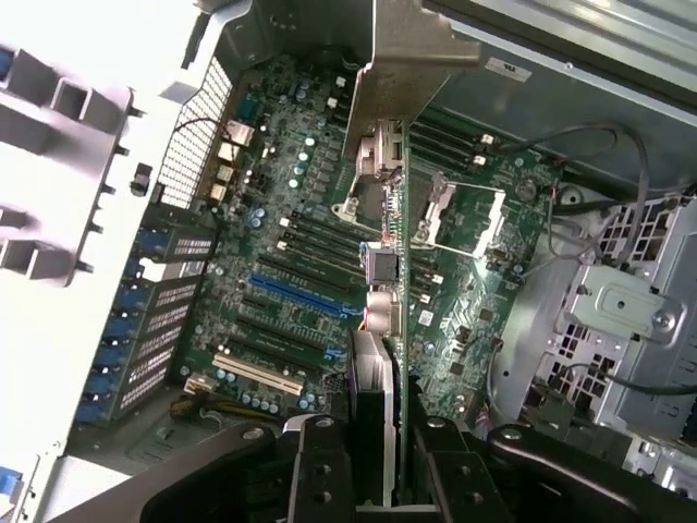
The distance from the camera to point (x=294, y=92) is 16 in.
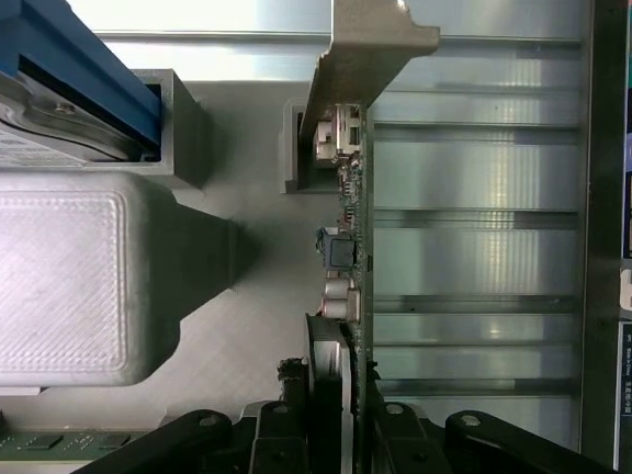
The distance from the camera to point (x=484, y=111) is 8 in.
